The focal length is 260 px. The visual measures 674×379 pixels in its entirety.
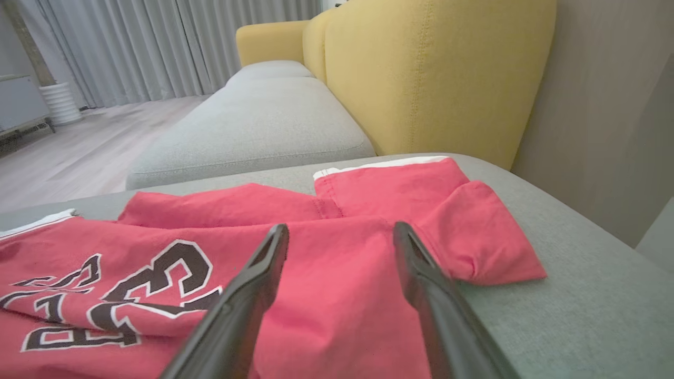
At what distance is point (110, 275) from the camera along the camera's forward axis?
0.663 ft

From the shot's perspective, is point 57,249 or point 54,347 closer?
point 54,347

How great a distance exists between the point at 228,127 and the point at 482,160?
0.552 m

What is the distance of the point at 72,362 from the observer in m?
0.129

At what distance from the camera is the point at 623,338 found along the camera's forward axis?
15.7cm

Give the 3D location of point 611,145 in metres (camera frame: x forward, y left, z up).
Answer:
(0.441, -0.489, 0.117)

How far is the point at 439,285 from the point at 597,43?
25.15 inches

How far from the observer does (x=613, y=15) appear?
0.394 meters

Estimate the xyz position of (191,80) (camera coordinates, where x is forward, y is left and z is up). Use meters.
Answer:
(3.097, 1.772, 1.587)

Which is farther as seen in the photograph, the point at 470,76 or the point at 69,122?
the point at 69,122

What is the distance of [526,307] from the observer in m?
0.179

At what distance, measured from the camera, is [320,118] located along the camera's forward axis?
680mm

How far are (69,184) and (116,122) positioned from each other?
1381mm

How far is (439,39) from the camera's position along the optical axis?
451 mm

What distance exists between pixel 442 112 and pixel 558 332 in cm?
45.6

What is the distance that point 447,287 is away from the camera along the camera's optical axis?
75 mm

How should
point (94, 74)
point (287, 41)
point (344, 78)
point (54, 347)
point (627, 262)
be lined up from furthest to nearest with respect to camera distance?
point (94, 74) → point (287, 41) → point (344, 78) → point (627, 262) → point (54, 347)

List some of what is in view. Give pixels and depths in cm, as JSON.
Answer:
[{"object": "yellow backrest", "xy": [432, 68], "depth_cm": 47.8}]
